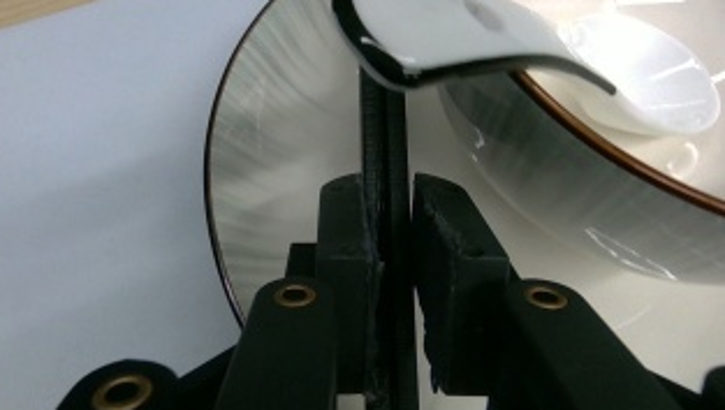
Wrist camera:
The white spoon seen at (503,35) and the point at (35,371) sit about fourteen centimetres from each other.
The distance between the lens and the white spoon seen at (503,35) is seven centimetres.
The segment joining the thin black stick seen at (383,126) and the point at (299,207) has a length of five centimetres.
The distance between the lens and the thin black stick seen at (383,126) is ten centimetres.
